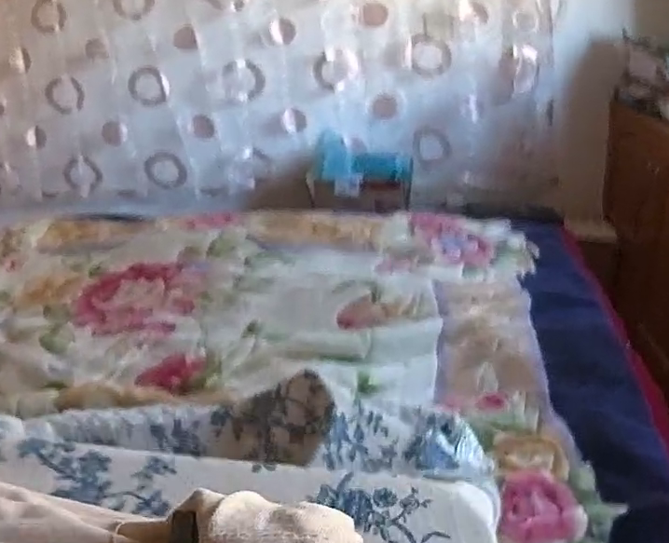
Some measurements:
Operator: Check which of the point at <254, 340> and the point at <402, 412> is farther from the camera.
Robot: point at <254, 340>
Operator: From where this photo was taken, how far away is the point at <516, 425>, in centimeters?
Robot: 69
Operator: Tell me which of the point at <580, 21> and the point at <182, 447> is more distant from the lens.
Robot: point at <580, 21>
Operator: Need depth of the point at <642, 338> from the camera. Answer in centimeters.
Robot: 165
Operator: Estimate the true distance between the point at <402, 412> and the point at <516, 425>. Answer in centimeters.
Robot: 18
